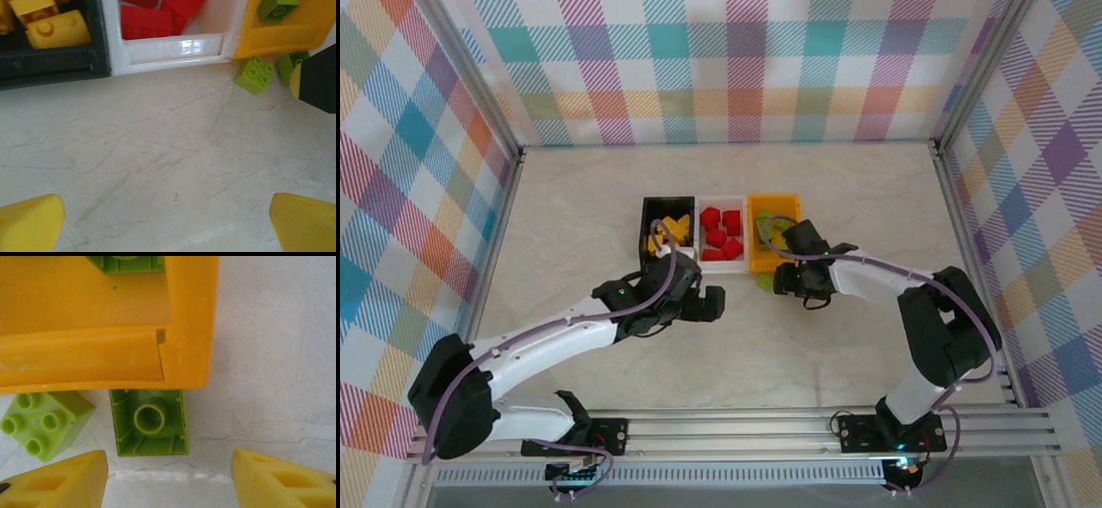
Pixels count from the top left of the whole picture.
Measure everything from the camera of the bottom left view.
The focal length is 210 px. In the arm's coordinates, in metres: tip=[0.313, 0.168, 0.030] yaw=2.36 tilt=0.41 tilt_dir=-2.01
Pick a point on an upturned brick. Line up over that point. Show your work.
Upturned brick: pixel (151, 422)
Spot straight below the gripper: (168, 460)
Gap right in the picture ≈ -0.008 m
Gap up in the picture ≈ 0.016 m
Picture right, in the arm's axes = (cos(yaw), sin(yaw)) = (cos(2.36), sin(2.36)) = (-0.710, 0.704)
Picture up, in the arm's axes = (-sin(yaw), cos(yaw)) = (-0.704, -0.710)
Move = gap right * picture right + gap up * picture up = -0.008 * (-0.710, 0.704) + 0.016 * (-0.704, -0.710) = (-0.006, -0.017) m
Goal = tip + move = (0.313, 0.168) + (-0.006, -0.017) = (0.307, 0.151) m
Distance to move = sqrt((-0.006)^2 + (-0.017)^2) = 0.018 m
Lined up already (within 0.02 m)? 0.018 < 0.02, so yes
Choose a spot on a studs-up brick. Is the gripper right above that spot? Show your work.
Studs-up brick: pixel (44, 424)
Spot straight below the gripper: (168, 460)
Gap right in the picture ≈ -0.057 m
Gap up in the picture ≈ 0.016 m
Picture right, in the arm's axes = (cos(yaw), sin(yaw)) = (cos(2.36), sin(2.36)) = (-0.710, 0.704)
Picture up, in the arm's axes = (-sin(yaw), cos(yaw)) = (-0.704, -0.710)
Move = gap right * picture right + gap up * picture up = -0.057 * (-0.710, 0.704) + 0.016 * (-0.704, -0.710) = (0.029, -0.051) m
Goal = tip + move = (0.313, 0.168) + (0.029, -0.051) = (0.342, 0.117) m
Distance to move = sqrt(0.029^2 + (-0.051)^2) = 0.059 m
Lined up (within 0.02 m)? 0.059 >= 0.02, so no
